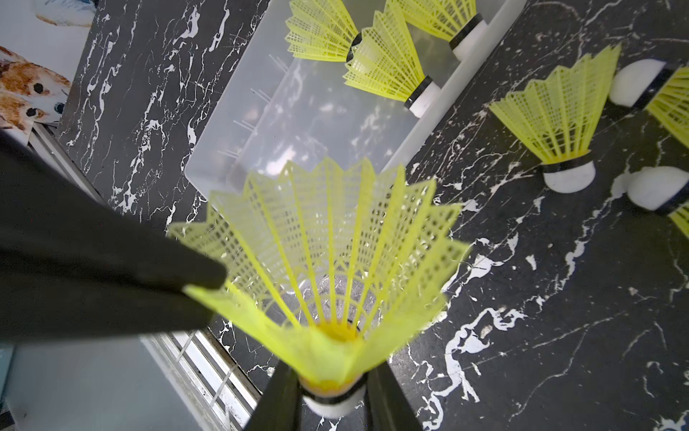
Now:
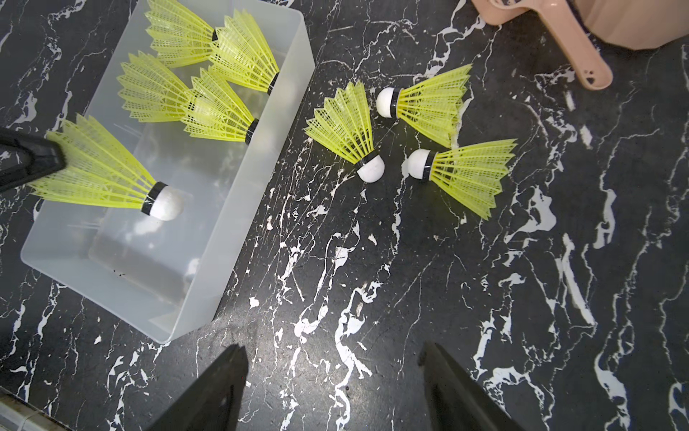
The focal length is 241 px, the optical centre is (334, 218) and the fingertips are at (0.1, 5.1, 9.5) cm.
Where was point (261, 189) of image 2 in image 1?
[404, 162]
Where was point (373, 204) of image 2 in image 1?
[549, 220]
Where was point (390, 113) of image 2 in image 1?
[637, 101]
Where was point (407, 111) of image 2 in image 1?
[675, 106]
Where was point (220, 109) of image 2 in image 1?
[393, 57]
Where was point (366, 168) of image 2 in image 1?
[565, 175]
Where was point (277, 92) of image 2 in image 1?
[470, 46]
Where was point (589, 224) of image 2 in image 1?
out of view
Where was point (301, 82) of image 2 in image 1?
[500, 33]
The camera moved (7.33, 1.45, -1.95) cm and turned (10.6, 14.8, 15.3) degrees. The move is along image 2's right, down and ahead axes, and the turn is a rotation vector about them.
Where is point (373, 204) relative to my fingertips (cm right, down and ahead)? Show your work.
In image 1: (549, 220)
Lens distortion: small
With the camera's turn undone = (549, 220) rotated by (-10.6, -14.8, -15.3) degrees = (456, 220)
Disparity in x = 456 - 373 = 83 px
Pixels from centre = 456 - 334 = 122 px
Depth = (focal length * move right - pixels from centre * move ahead) / disparity = (241 * 7.33 - 122 * (-1.95)) / 83 = (1766.53 - (-237.9)) / 83 = 2004.43 / 83 = 24.1 cm
Right of the camera = (x - centre x) * depth / focal length = (373 - 334) * 24.1 / 241 = 3.9 cm
Down from the camera = (y - centre y) * depth / focal length = (204 - 218) * 24.1 / 241 = -1.4 cm
From the fingertips = (right, down, depth) - fingertips = (3.9, -1.4, 24.1) - (0.1, 5.1, 9.5) = (3.8, -6.5, 14.6) cm
Between the fingers? no
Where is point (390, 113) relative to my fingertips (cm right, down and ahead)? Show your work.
In image 1: (637, 101)
Lens distortion: small
With the camera's turn undone = (637, 101) rotated by (-10.6, -14.8, -15.3) degrees = (476, 122)
Disparity in x = 476 - 390 = 86 px
Pixels from centre = 476 - 334 = 142 px
Depth = (focal length * move right - pixels from centre * move ahead) / disparity = (241 * 7.33 - 142 * (-1.95)) / 86 = (1766.53 - (-276.9)) / 86 = 2043.43 / 86 = 23.8 cm
Right of the camera ≈ 5.6 cm
Down from the camera ≈ -9.7 cm
From the fingertips = (right, down, depth) - fingertips = (5.6, -9.7, 23.8) - (0.1, 5.1, 9.5) = (5.5, -14.8, 14.3) cm
Between the fingers? no
